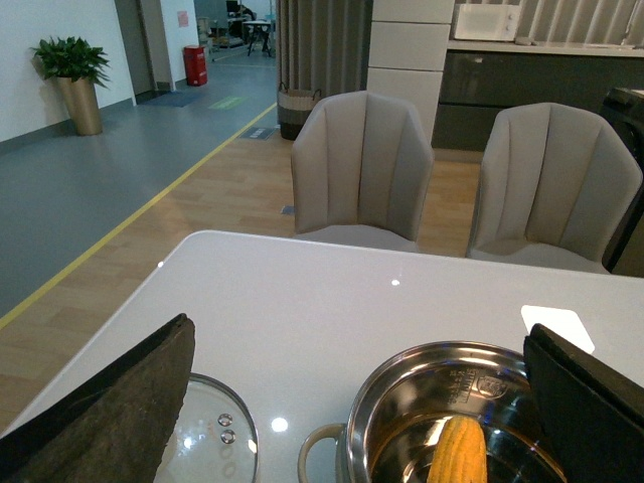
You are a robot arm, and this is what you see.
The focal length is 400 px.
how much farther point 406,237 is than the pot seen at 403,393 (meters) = 1.07
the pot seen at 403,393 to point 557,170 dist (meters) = 1.23
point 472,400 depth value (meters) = 0.40
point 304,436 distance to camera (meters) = 0.47
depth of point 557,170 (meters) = 1.30
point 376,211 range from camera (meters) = 1.50
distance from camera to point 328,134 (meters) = 1.39
